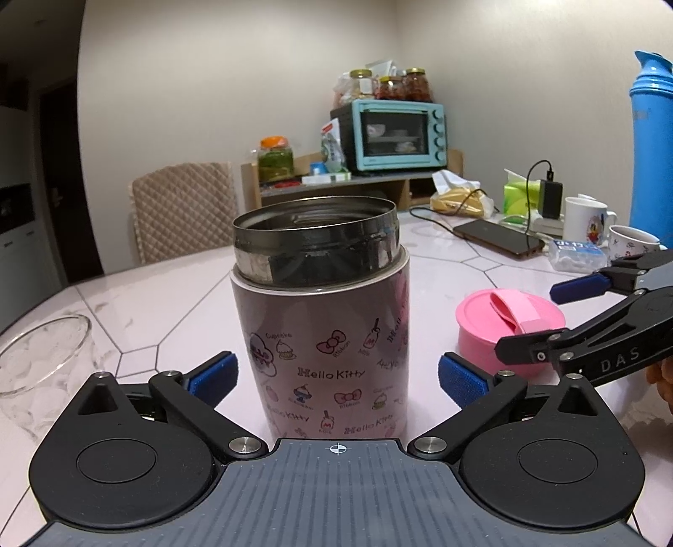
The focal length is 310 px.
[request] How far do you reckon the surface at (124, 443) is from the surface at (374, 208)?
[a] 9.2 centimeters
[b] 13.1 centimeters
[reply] [b]
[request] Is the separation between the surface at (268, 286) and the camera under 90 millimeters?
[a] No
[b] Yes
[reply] [a]
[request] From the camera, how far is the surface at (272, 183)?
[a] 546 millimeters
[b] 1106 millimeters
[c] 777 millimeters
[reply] [b]
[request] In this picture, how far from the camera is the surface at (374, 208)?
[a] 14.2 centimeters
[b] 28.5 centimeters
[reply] [a]
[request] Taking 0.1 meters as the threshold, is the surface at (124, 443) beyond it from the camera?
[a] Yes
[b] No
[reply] [b]
